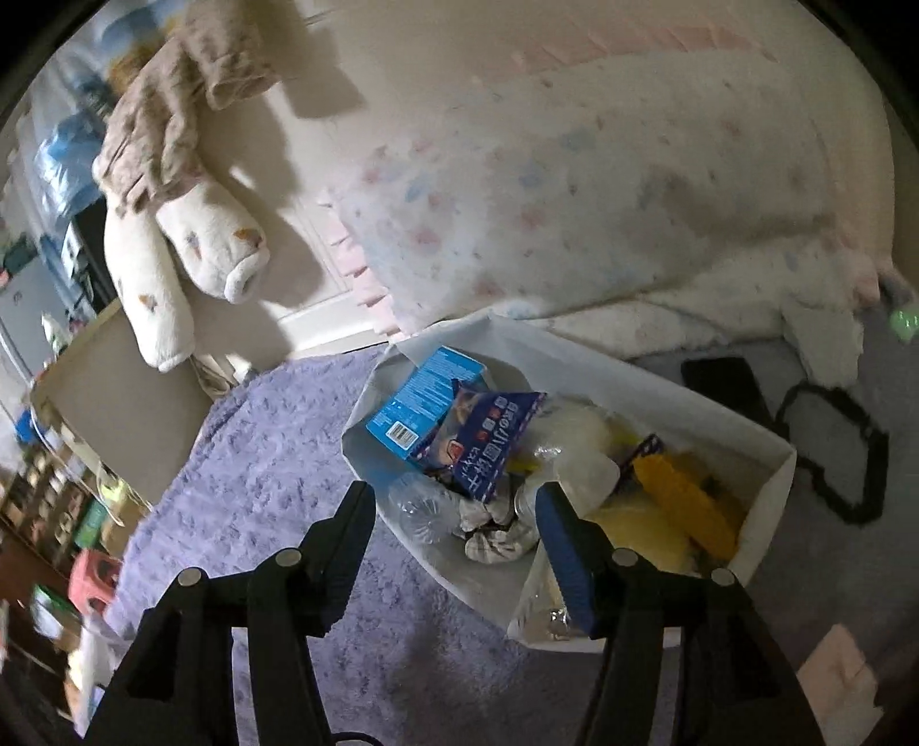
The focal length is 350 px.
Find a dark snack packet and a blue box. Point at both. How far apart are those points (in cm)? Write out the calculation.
Dark snack packet: at (494, 442), depth: about 21.7 cm
Blue box: at (421, 395), depth: about 27.5 cm
Gap across the image: about 5.8 cm
Depth gap = 27.5 - 21.7 = 5.8 cm
Total distance = sqrt(gap across the image^2 + depth gap^2) = sqrt(5.8^2 + 5.8^2) = 8.2 cm
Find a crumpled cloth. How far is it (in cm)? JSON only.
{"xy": [499, 537], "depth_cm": 19.4}
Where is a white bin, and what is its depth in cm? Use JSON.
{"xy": [613, 374], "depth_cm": 20.1}
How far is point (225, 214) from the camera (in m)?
0.362
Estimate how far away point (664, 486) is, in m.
0.168
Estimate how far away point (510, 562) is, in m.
0.196
